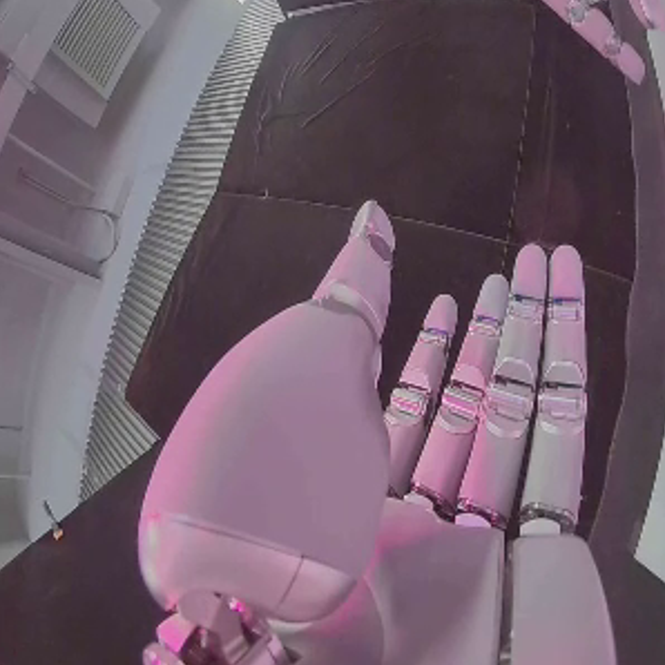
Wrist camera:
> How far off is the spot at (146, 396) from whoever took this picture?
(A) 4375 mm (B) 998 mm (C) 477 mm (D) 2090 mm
B
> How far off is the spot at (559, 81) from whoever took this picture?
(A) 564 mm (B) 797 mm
A
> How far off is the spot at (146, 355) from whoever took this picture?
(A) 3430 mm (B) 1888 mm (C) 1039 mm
C
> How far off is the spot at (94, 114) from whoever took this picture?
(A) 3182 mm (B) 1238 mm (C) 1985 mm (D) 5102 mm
B
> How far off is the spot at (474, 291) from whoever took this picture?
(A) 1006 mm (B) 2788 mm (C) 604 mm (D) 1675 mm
C
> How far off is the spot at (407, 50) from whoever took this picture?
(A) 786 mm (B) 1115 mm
A
